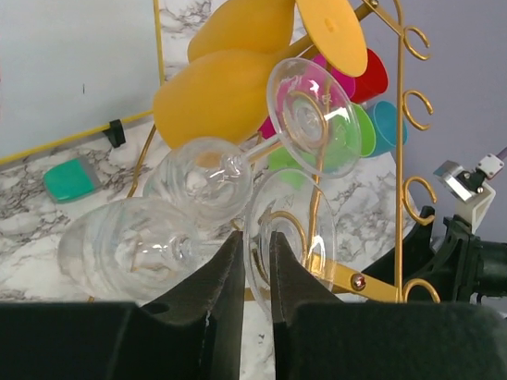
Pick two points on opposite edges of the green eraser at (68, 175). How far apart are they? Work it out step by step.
Physical size: about 4.3 cm
Opposite edges: (63, 163), (78, 198)
Size in pixels = sqrt((78 - 63)^2 + (198 - 163)^2) = 38 px
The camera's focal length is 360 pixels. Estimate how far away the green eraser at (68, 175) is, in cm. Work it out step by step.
Distance from the camera = focal length * physical size / size in pixels = 360 * 4.3 / 38 = 40.7 cm
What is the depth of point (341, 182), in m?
0.723
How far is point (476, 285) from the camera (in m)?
0.362
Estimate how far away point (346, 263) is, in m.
0.671
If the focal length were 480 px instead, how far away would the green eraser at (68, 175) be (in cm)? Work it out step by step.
Distance from the camera = focal length * physical size / size in pixels = 480 * 4.3 / 38 = 54.3 cm
